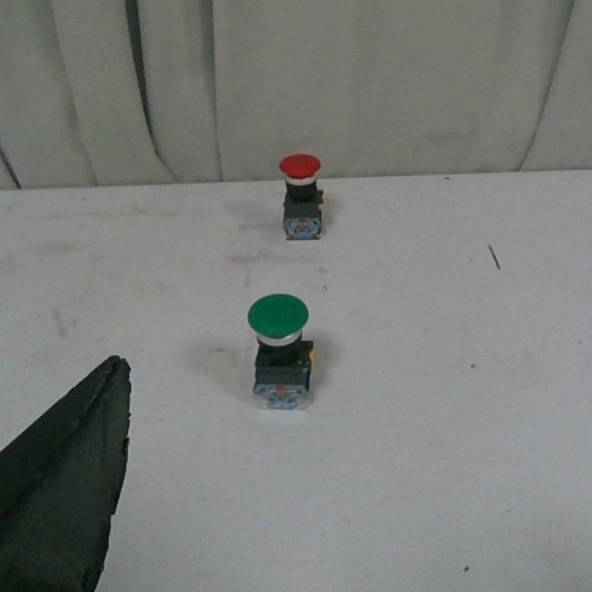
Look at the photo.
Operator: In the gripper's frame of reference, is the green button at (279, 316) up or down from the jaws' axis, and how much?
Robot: down: 7.3 inches
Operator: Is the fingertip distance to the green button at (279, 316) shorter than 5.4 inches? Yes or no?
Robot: no
